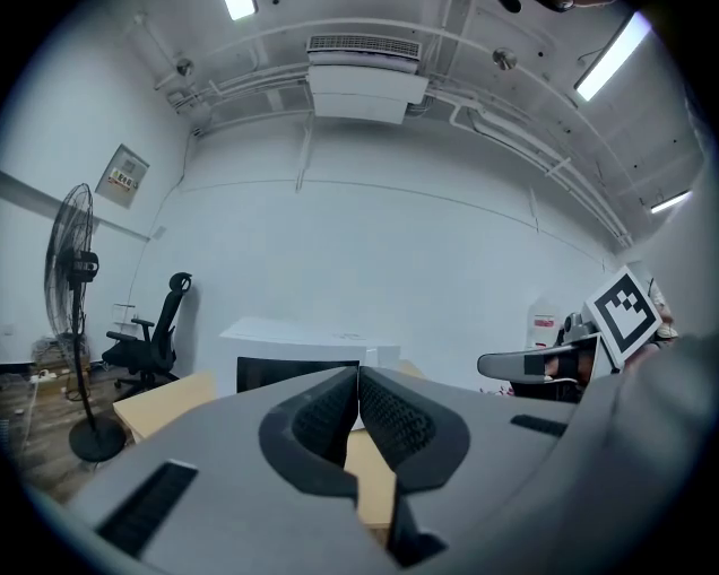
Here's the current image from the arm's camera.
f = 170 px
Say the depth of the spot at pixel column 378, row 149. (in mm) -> Approximately 1516 millimetres.
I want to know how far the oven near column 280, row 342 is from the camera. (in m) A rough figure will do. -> Approximately 0.36 metres.
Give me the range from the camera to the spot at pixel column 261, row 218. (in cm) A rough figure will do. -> Approximately 138 centimetres.
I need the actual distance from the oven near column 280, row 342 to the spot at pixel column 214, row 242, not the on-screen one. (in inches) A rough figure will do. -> Approximately 66 inches.
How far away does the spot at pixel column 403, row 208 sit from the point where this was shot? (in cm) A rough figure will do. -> Approximately 144 centimetres.
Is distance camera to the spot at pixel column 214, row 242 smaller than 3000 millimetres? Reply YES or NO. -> YES.
